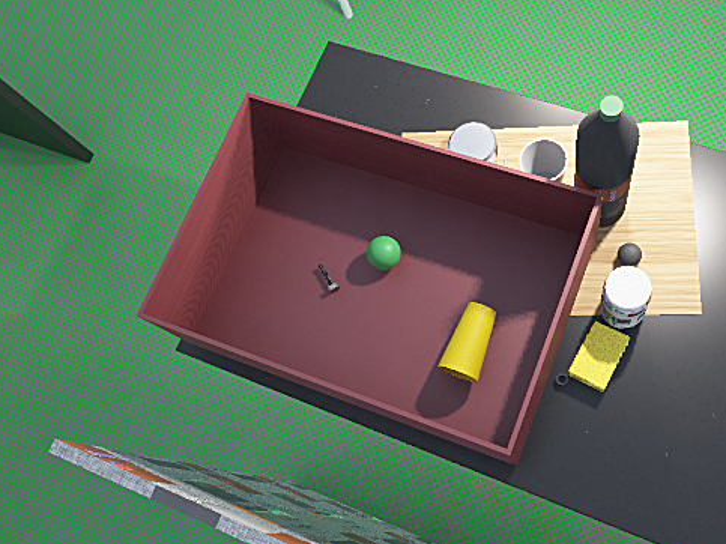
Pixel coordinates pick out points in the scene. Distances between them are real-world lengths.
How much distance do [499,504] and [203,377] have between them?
93.0 centimetres

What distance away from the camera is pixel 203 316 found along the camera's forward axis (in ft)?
4.441

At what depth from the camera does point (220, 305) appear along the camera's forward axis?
4.441ft

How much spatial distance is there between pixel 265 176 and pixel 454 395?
0.527m

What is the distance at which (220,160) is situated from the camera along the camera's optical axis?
125.7cm

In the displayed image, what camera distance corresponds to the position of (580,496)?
3.623 feet

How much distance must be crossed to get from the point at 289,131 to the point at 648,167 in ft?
2.035

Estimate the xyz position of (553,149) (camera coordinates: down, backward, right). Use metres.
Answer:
(-0.201, -1.220, 0.312)

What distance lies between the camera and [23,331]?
246.8 centimetres

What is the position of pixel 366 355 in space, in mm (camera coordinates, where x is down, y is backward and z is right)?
(139, -1259, 6)

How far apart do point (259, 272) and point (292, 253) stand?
0.067 m

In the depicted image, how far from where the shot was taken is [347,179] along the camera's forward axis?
137.4 centimetres

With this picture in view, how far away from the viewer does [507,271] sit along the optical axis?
1.245 metres

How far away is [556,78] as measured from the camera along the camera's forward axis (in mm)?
2309

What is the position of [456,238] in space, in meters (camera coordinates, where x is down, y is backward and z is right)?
(-0.058, -1.287, 0.159)

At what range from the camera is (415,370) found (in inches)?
48.39

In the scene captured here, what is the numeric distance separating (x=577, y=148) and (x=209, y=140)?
1703 mm
